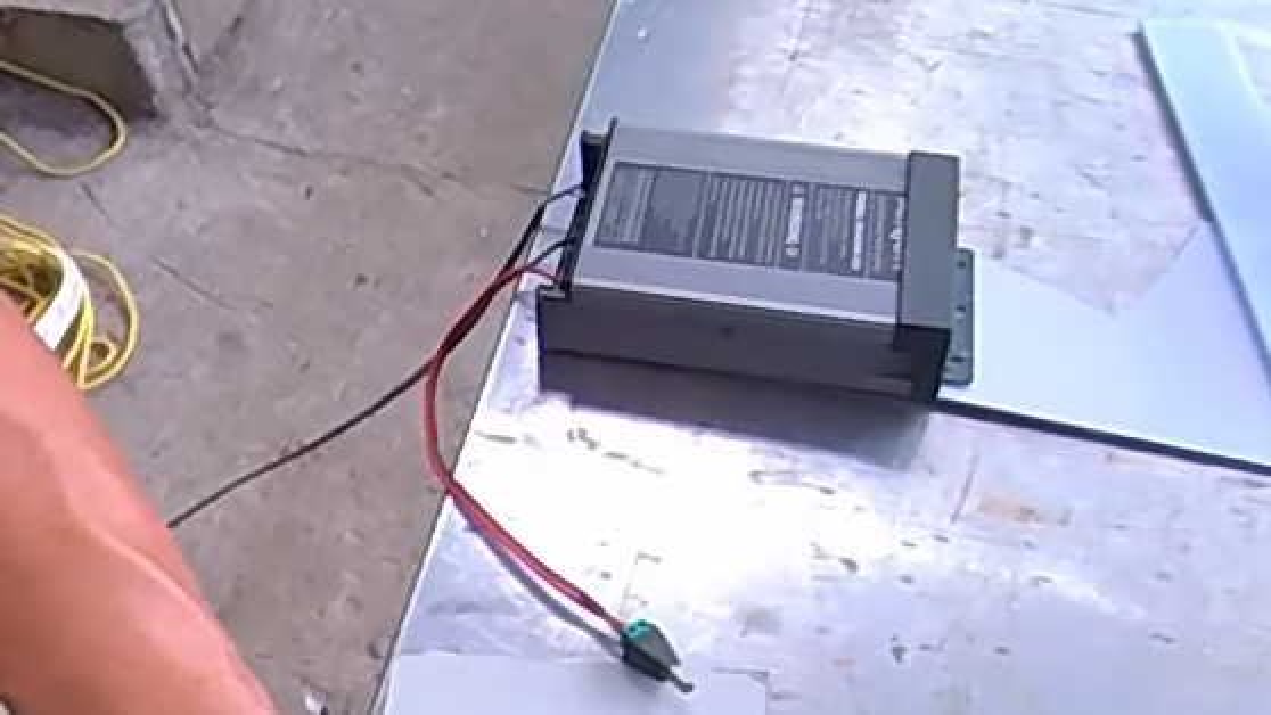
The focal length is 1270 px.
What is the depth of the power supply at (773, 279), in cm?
58.0
